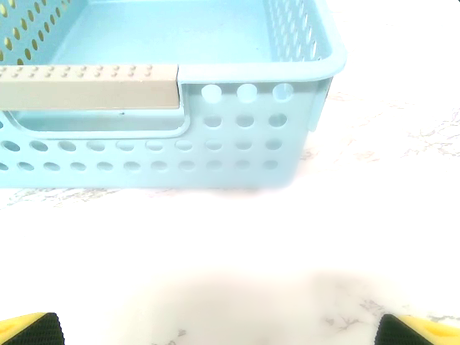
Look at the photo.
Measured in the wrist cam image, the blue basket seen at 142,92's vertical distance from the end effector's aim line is 6 cm up.
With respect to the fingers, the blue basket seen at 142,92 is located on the left.
